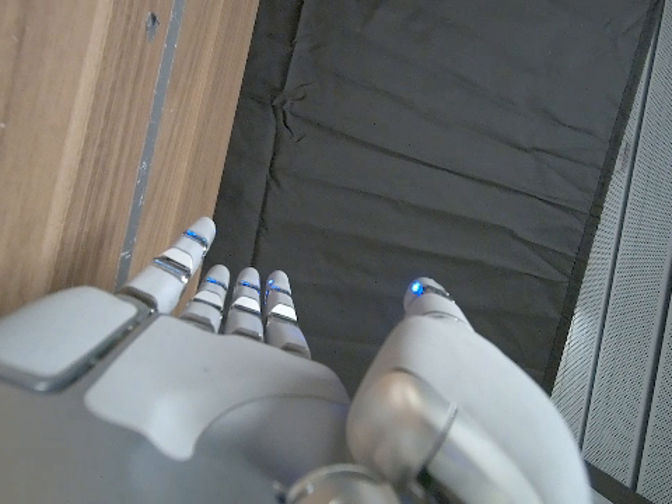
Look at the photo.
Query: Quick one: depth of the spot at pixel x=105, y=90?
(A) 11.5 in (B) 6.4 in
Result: (B)
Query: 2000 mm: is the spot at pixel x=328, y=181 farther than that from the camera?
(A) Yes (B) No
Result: (B)
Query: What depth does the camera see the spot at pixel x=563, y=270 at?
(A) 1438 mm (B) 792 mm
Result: (B)
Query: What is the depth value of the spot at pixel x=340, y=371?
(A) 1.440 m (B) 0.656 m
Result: (B)
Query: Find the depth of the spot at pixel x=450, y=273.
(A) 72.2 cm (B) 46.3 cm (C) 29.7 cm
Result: (A)
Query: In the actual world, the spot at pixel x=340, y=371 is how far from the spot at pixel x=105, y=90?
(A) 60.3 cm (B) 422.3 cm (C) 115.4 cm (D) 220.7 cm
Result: (A)
